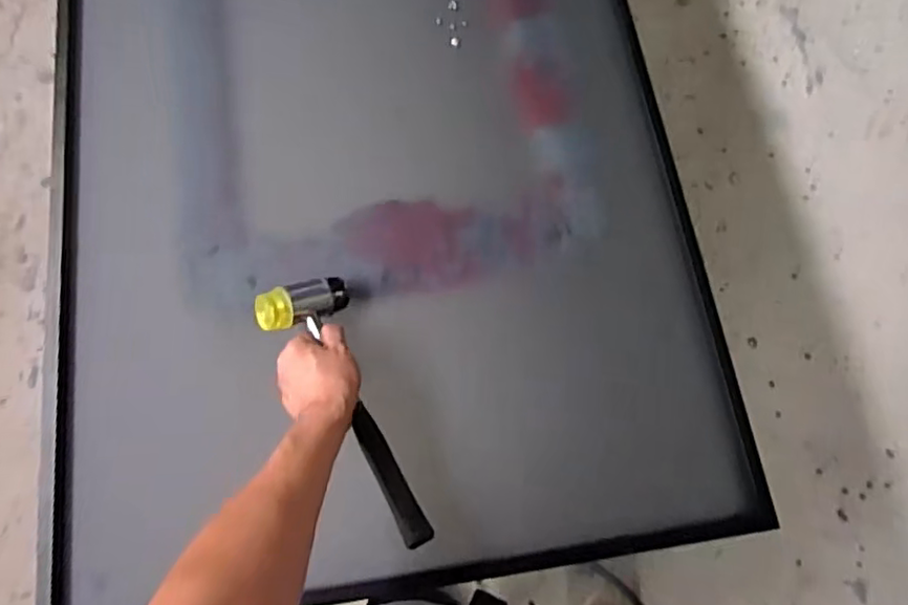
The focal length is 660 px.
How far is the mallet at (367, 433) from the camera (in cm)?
68.3
